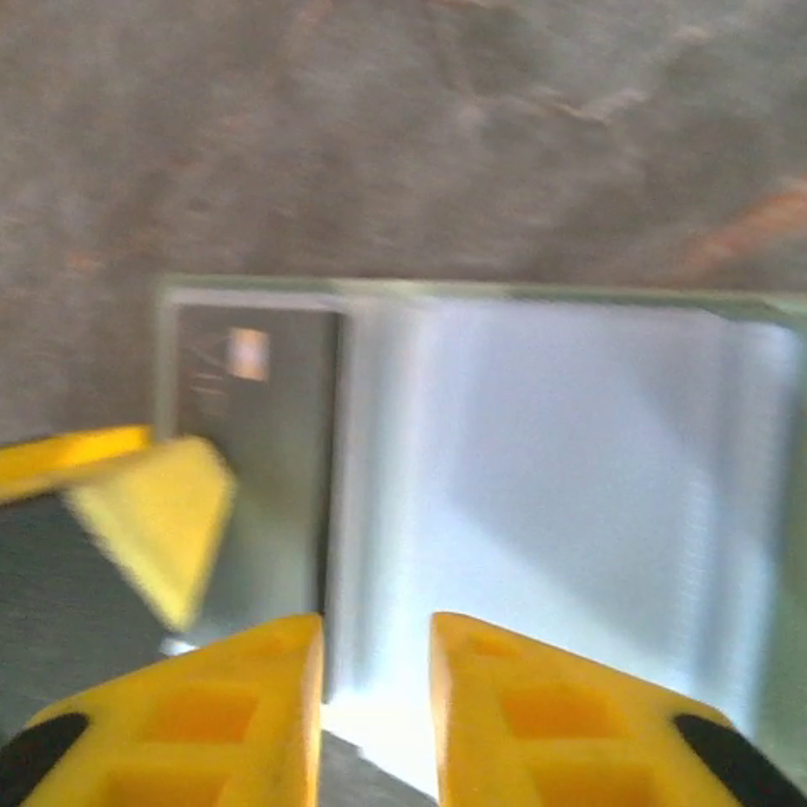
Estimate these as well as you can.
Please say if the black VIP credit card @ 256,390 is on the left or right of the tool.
left

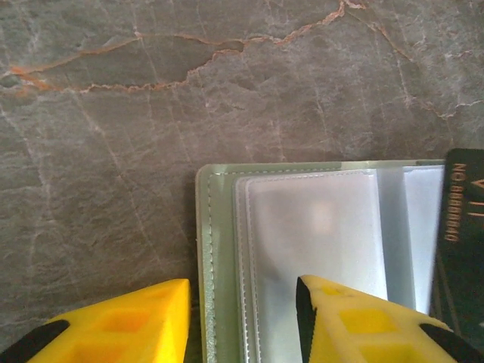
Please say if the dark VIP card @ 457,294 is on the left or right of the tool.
right

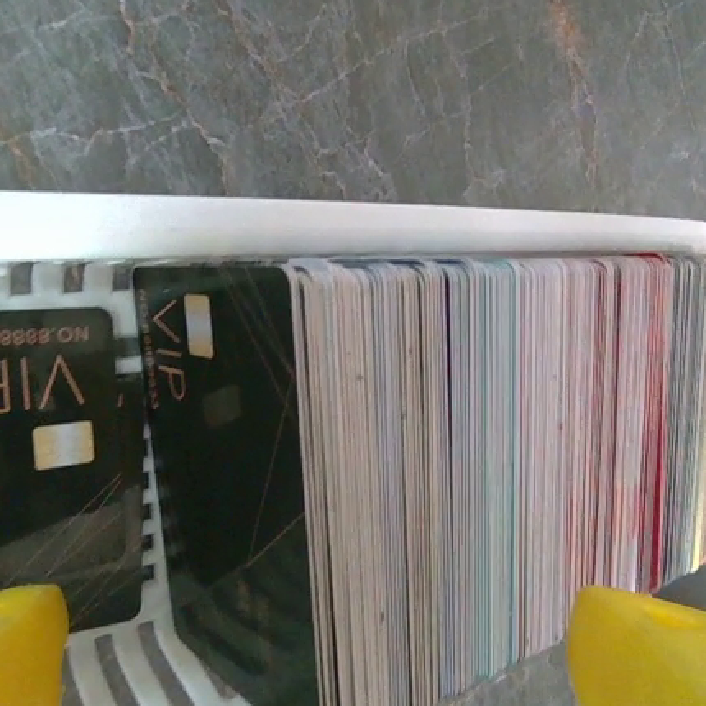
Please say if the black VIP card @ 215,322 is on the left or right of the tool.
left

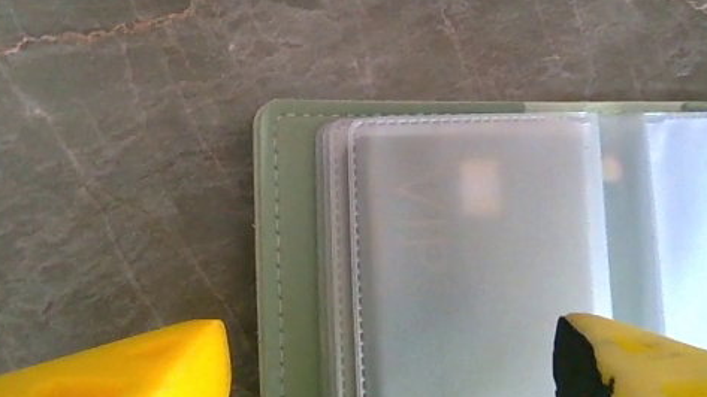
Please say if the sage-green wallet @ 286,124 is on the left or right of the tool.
left

